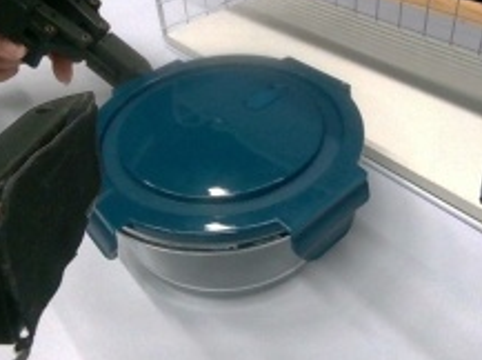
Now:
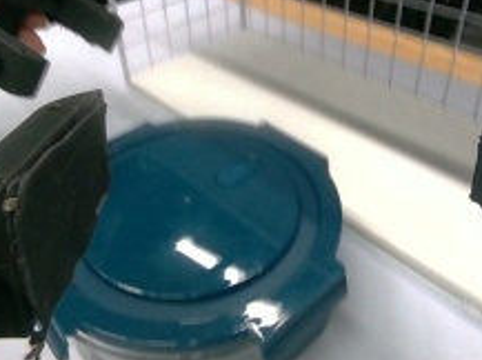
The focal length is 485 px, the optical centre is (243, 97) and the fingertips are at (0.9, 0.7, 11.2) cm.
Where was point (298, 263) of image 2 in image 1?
[323, 170]
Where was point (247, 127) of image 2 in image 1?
[272, 60]
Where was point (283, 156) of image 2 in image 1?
[308, 85]
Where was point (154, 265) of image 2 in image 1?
[187, 174]
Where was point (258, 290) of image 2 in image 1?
[284, 192]
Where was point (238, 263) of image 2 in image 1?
[265, 171]
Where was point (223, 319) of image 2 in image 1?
[252, 215]
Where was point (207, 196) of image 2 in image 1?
[234, 119]
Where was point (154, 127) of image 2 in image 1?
[185, 63]
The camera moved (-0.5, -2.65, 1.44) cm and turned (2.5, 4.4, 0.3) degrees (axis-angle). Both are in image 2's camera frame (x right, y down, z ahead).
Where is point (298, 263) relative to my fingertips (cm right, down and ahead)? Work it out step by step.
Same point in image 1: (323, 170)
Lens distortion: small
Corrected for the turn = (323, 170) rotated by (-2.5, -4.4, -0.3) degrees = (286, 191)
Parallax in y = 191 - 263 = -72 px
Pixels from centre = 191 - 97 = 94 px
Depth = (focal length * move down - pixels from centre * move ahead) / parallax = (485 * (-2.65) - 94 * 1.44) / (-72) = (-1285.25 - 135.36) / (-72) = -1420.61 / (-72) = 19.7 cm
Right of the camera = (x - centre x) * depth / focal length = (298 - 243) * 19.7 / 485 = 2.2 cm
Down from the camera = (y - centre y) * depth / focal length = (263 - 97) * 19.7 / 485 = 6.7 cm
From the fingertips = (right, down, depth) - fingertips = (2.2, 6.7, 19.7) - (0.9, 0.7, 11.2) = (1.3, 6.0, 8.5) cm
If I closed now, would that point be between the fingertips? no
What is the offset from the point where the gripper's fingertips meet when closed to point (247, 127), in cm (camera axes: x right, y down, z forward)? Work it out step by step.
Same point in image 1: (272, 60)
Lens distortion: small
Corrected for the turn = (272, 60) rotated by (-2.5, -4.4, -0.3) degrees = (235, 81)
Parallax in y = 81 - 127 = -46 px
Pixels from centre = 81 - 97 = -16 px
Depth = (focal length * move down - pixels from centre * move ahead) / parallax = (485 * (-2.65) - (-16) * 1.44) / (-46) = (-1285.25 - (-23.04)) / (-46) = -1262.21 / (-46) = 27.4 cm
Right of the camera = (x - centre x) * depth / focal length = (247 - 243) * 27.4 / 485 = 0.2 cm
Down from the camera = (y - centre y) * depth / focal length = (127 - 97) * 27.4 / 485 = 1.7 cm
From the fingertips = (right, down, depth) - fingertips = (0.2, 1.7, 27.4) - (0.9, 0.7, 11.2) = (-0.7, 1.0, 16.2) cm
If I closed now, would that point be between the fingertips? no
